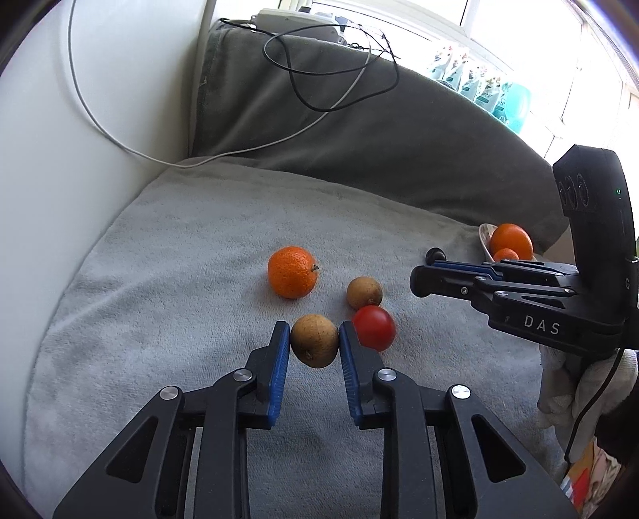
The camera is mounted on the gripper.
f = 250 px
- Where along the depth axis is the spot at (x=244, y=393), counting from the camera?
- About 2.8 inches.
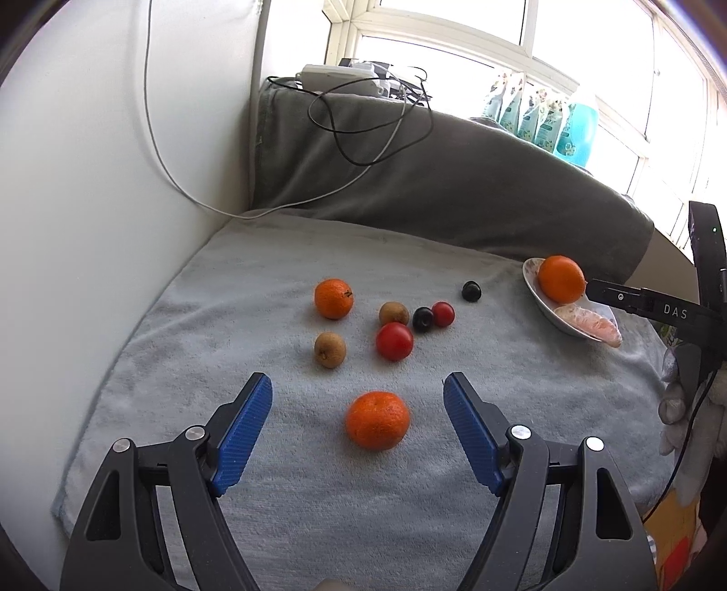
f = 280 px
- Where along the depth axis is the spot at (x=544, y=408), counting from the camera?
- About 7.9 inches.
